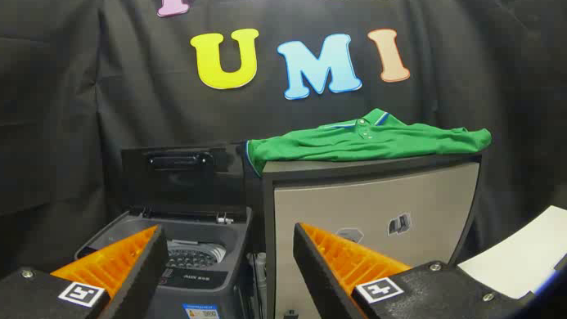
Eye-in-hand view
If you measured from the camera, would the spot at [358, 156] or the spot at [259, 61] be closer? The spot at [358, 156].
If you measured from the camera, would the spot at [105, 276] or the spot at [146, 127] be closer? The spot at [105, 276].
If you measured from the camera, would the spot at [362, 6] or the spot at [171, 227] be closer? The spot at [171, 227].
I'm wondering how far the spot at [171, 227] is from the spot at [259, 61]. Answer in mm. 908 mm.
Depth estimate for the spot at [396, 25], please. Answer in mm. 1129 mm.
